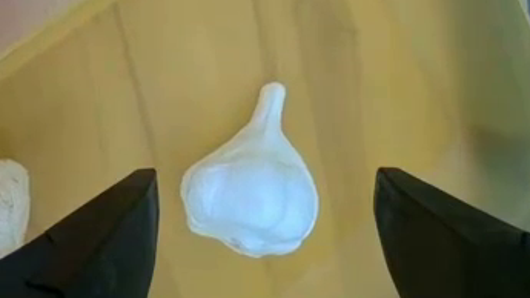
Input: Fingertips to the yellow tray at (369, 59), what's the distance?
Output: Around 16.2 centimeters to the yellow tray at (369, 59).
